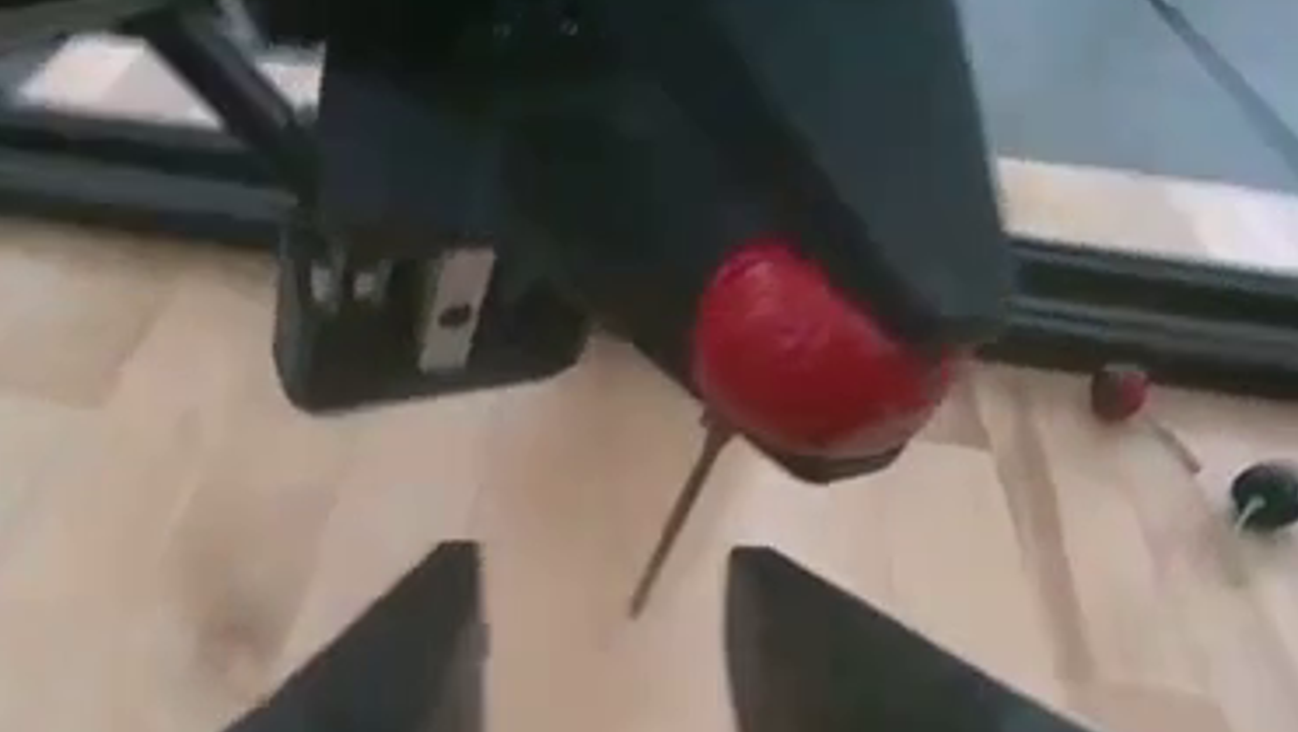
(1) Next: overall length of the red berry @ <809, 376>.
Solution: 2.2 cm
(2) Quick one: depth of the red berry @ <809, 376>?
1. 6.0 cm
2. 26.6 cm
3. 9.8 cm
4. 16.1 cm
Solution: 3.
